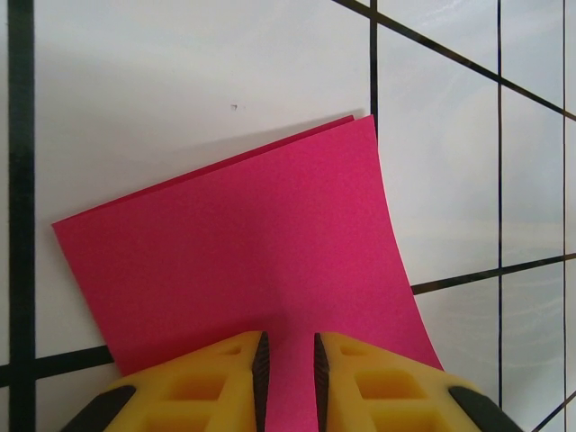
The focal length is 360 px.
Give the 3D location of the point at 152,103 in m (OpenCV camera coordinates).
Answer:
(-0.030, -0.026, 0.080)

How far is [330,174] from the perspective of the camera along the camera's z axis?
0.111 meters

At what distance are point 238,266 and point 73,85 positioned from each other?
2.14 inches

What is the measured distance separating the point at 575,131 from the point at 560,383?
7.00 inches

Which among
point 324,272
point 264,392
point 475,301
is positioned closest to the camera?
point 264,392

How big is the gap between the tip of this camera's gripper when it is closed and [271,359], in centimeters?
0.9

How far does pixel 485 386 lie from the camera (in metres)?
0.174

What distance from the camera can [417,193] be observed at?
0.460 ft

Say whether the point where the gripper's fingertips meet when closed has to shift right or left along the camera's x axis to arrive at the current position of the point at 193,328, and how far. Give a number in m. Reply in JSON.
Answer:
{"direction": "left", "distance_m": 0.024}

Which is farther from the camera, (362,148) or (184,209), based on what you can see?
(362,148)

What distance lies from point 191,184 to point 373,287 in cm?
7.3

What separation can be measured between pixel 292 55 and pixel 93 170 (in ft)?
0.211

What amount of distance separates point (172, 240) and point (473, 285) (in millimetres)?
146

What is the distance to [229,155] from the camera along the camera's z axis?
92mm

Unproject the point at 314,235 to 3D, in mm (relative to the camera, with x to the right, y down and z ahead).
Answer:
(9, 5, 108)

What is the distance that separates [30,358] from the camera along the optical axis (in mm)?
67

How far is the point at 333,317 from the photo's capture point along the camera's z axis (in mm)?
113

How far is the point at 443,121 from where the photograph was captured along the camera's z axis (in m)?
0.152

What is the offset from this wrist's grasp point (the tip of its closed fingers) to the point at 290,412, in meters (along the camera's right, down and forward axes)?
(0.000, 0.023, 0.009)

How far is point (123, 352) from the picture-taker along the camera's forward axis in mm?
76

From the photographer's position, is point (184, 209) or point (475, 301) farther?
point (475, 301)

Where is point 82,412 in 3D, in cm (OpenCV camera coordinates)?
(-3.2, 3.1, 5.6)

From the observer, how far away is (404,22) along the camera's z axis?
136 millimetres

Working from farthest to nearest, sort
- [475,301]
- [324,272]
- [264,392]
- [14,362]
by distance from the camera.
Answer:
[475,301], [324,272], [264,392], [14,362]

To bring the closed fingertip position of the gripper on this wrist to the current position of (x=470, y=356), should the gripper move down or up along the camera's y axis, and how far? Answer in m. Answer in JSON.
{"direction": "down", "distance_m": 0.031}

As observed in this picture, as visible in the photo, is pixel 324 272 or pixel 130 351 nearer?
pixel 130 351

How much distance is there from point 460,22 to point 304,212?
127mm
